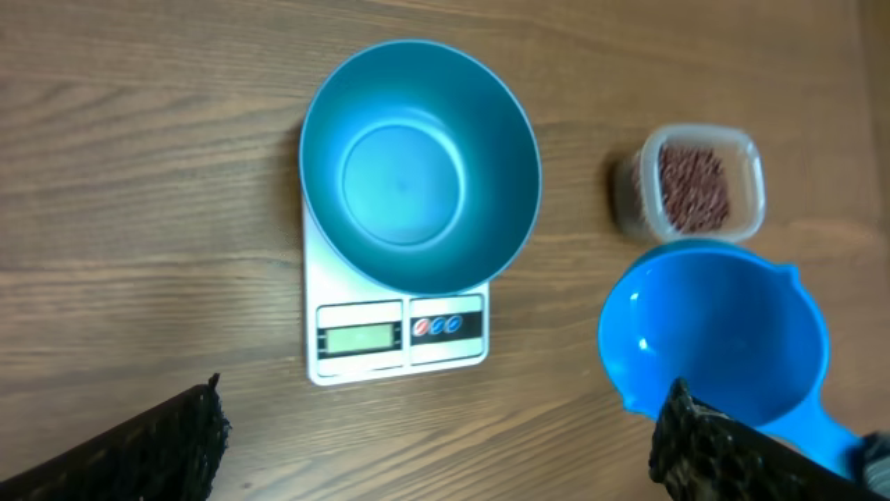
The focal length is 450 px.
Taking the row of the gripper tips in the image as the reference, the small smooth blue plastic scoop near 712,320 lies above it.
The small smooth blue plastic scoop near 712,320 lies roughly 18.3 centimetres from the fingertips.
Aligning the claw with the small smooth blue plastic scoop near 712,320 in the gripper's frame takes 13.2 centimetres to the right and 5.6 centimetres down.
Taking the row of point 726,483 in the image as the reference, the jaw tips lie above it.
